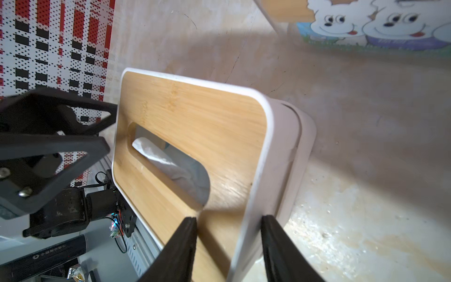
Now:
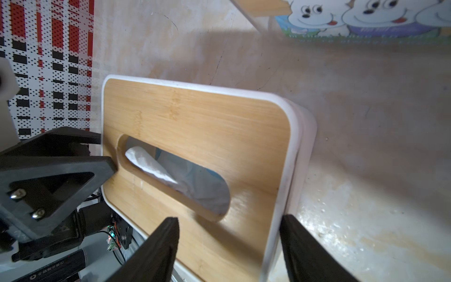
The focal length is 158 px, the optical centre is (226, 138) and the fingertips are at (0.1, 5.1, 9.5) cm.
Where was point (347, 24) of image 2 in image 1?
[366, 34]
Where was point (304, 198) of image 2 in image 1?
[310, 198]
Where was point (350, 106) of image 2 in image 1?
[362, 113]
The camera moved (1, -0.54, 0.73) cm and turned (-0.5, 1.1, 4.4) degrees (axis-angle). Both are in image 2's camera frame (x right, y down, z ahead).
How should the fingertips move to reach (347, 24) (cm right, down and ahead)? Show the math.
Same point in image 1: (366, 34)
Lens distortion: small
Without the rotation = (366, 34) rotated by (0.5, -1.1, -4.4) degrees = (353, 23)
Disparity in x = 353 - 347 = 6 px, too small to triangulate
Estimated depth ~ 10.1 cm
Right of the camera ~ 7.7 cm
Down from the camera ~ -6.8 cm
Offset = (right, down, depth) - fingertips = (7.7, -6.8, 10.1) - (0.1, 5.1, 9.5) = (7.6, -11.9, 0.6) cm
Between the fingers? no
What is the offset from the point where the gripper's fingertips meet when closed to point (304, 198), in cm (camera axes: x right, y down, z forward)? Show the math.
Same point in image 1: (310, 198)
Lens distortion: small
Without the rotation = (310, 198) rotated by (0.5, -1.1, -4.4) degrees = (310, 189)
Disparity in y = 189 - 198 = -9 px, too small to triangulate
Estimated depth ~ 15.0 cm
Right of the camera ~ 7.4 cm
Down from the camera ~ 5.3 cm
Offset = (right, down, depth) - fingertips = (7.4, 5.3, 15.0) - (0.1, 5.1, 9.5) = (7.3, 0.2, 5.5) cm
Between the fingers? no
